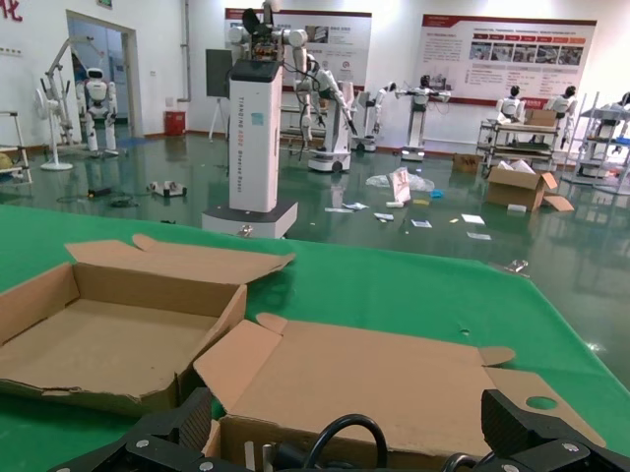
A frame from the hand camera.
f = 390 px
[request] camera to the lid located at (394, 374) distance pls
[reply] 40 cm
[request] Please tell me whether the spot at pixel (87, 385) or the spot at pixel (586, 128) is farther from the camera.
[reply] The spot at pixel (586, 128)
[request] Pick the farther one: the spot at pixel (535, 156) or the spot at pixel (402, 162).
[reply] The spot at pixel (402, 162)
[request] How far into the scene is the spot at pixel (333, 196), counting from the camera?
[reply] 422 cm
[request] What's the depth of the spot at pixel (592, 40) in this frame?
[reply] 560 cm
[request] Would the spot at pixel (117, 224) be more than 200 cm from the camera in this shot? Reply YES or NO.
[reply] NO
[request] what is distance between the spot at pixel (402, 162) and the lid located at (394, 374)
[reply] 597 cm
